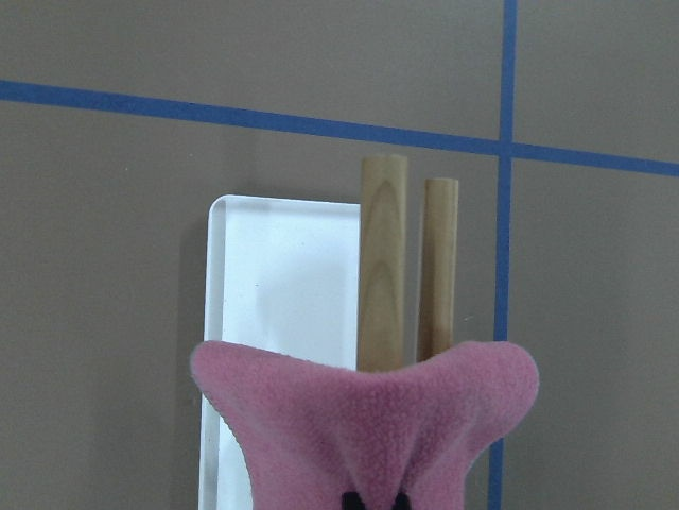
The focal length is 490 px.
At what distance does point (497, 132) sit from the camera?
327 mm

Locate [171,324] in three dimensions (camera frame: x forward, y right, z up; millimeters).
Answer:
(268, -91, -36)

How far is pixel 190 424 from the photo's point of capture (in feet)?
0.886

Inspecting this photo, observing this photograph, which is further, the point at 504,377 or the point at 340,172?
the point at 340,172

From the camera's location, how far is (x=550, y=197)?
0.340 metres

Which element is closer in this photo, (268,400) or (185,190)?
(268,400)

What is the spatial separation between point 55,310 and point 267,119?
0.152 m

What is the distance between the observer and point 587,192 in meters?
0.349

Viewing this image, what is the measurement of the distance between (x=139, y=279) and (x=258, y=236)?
0.067 meters

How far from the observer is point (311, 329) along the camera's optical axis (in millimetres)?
289

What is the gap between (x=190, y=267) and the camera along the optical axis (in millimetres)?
270

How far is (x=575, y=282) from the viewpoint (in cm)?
34.5

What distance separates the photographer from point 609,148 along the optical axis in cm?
35.5

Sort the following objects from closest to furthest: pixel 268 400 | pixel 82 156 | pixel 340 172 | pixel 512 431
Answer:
pixel 268 400 < pixel 82 156 < pixel 340 172 < pixel 512 431

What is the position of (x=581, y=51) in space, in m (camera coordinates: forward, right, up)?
(0.348, 0.171, 0.146)

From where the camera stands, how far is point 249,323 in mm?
279

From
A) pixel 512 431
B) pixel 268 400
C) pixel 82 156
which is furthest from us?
pixel 512 431

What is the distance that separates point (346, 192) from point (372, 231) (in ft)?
0.519

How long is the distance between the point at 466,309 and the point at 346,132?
13.6 centimetres

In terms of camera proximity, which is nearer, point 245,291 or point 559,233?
point 245,291

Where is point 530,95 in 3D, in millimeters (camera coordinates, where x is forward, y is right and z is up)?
(335, 130, 111)

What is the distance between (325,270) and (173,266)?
85 mm

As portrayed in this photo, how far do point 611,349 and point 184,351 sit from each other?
0.963ft
